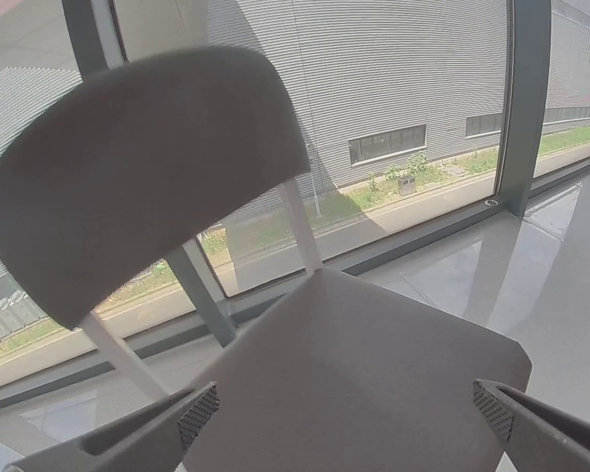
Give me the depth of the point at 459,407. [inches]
roughly 8.9 in
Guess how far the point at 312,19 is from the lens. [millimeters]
roughly 664 mm
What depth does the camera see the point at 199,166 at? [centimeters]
roughly 30.7 cm
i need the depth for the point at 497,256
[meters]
roughly 0.952 m
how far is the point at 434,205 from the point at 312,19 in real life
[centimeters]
roughly 88.3 cm
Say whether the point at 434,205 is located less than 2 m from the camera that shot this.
yes
